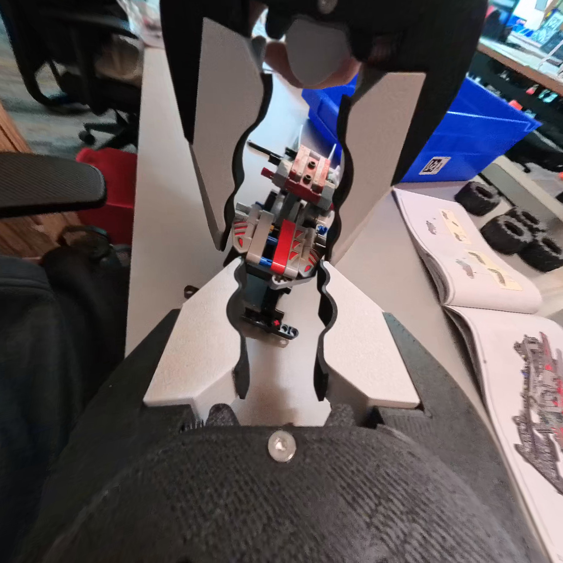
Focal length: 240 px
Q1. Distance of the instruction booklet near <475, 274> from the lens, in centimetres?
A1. approximately 26.0 centimetres

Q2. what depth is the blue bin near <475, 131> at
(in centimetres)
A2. approximately 31.5 centimetres

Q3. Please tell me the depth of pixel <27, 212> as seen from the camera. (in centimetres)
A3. approximately 24.5 centimetres

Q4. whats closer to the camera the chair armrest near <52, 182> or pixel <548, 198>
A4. the chair armrest near <52, 182>

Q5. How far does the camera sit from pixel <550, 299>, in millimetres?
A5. approximately 298 millimetres

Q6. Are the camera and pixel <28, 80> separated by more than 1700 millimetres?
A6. nope

